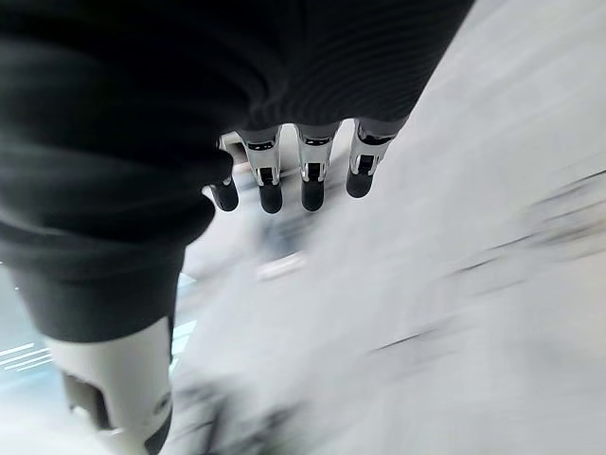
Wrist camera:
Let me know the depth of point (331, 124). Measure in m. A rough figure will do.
0.09
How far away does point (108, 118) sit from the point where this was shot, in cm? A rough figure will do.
4
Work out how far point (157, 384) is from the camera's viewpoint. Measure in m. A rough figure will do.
0.06
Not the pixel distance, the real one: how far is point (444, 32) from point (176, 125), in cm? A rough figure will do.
4
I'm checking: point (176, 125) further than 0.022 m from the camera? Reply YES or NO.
YES.
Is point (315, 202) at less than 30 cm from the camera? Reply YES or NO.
YES.
